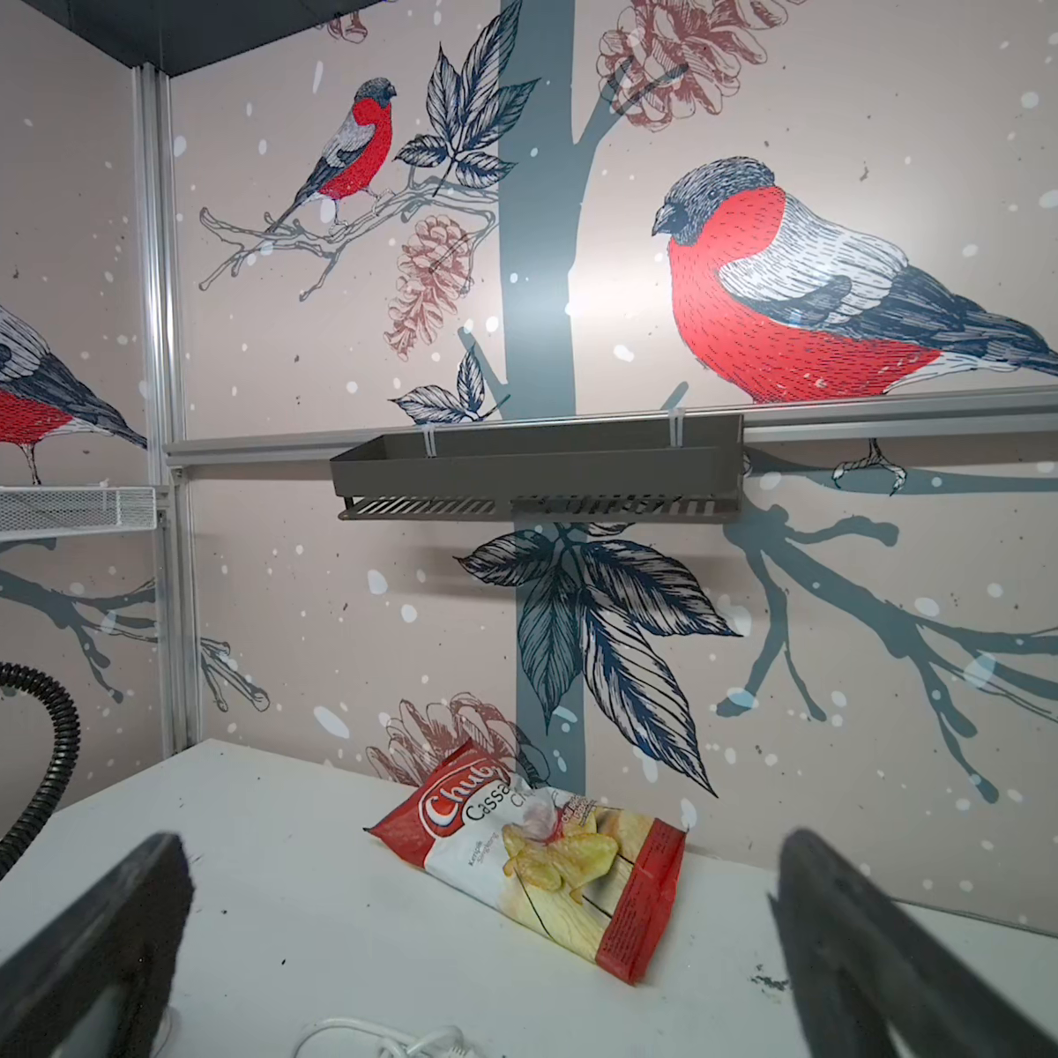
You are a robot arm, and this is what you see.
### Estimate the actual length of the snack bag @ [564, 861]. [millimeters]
Around 255 mm.

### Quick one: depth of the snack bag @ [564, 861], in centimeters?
Around 55.2 cm.

